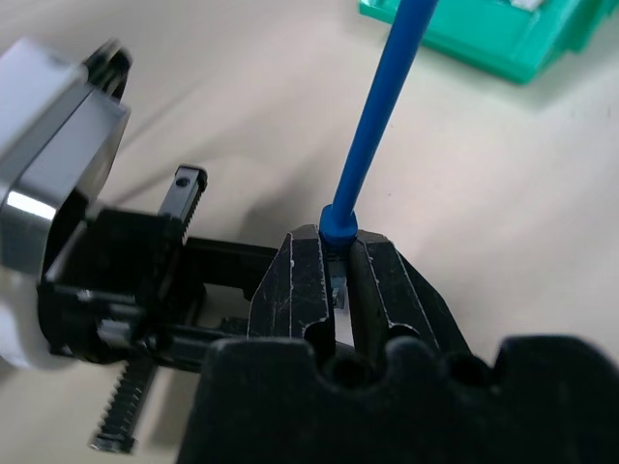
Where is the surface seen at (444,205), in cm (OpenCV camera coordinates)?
(6.5, -1.2, 17.8)

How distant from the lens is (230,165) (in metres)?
0.216

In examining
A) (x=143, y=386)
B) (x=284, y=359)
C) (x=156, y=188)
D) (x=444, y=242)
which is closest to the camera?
(x=284, y=359)

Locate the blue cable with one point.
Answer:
(371, 126)

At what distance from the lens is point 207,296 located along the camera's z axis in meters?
0.178

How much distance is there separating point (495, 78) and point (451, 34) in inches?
1.64

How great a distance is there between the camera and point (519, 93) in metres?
0.214

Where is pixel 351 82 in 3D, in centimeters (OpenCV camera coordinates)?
(2.9, -9.3, 23.7)

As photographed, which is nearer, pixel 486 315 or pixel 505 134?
pixel 486 315

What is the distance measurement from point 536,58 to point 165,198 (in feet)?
0.587

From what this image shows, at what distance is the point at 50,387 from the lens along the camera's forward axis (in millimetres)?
162

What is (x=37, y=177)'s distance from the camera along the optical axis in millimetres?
79

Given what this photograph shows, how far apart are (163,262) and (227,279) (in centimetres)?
4.2

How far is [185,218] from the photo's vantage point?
6.09 inches

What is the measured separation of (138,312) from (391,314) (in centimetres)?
8.1

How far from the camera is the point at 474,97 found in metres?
0.218

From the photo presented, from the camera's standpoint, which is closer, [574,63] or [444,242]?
[444,242]

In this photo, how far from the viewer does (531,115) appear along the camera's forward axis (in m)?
0.202
